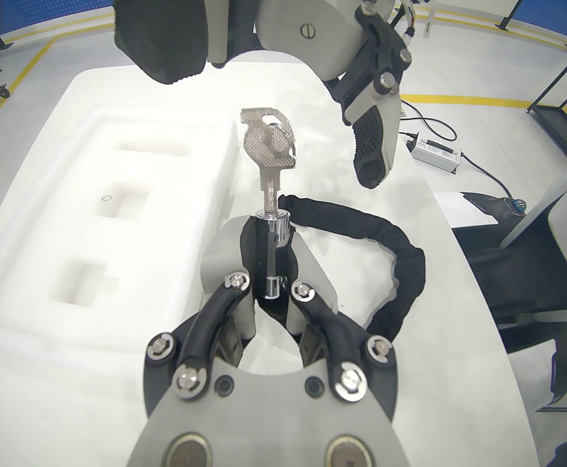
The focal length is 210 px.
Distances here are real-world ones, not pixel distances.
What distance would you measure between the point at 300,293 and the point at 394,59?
0.13 meters

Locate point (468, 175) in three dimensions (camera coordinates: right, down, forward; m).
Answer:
(1.070, -0.336, 1.085)

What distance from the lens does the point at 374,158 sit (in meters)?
0.12

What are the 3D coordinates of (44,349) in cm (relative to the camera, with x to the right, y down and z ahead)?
(-18.6, 9.2, 15.6)

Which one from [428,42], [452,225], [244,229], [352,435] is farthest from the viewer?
[428,42]

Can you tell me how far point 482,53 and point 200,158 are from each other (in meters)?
3.22

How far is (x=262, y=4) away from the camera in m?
0.10

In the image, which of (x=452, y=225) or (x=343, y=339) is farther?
(x=452, y=225)

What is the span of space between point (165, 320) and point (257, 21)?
210 mm

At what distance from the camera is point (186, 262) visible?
0.628 ft

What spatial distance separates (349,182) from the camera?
29.7 centimetres

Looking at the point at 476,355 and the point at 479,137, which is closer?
the point at 476,355

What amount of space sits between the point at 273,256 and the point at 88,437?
0.23m

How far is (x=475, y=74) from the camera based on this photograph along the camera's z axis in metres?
1.61

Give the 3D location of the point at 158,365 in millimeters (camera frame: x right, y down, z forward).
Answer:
(-35, 40, 64)

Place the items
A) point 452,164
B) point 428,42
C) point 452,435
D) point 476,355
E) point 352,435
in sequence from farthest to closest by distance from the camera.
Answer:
point 428,42
point 452,164
point 476,355
point 452,435
point 352,435

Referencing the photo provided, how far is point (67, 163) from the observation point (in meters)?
0.24

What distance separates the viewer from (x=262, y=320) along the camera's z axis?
20.9 centimetres

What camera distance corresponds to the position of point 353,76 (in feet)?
0.38

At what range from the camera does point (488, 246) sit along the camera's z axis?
21.67 inches

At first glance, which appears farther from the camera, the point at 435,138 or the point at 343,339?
the point at 435,138

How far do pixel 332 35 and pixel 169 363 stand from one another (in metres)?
0.16

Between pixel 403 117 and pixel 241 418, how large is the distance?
169.5 cm
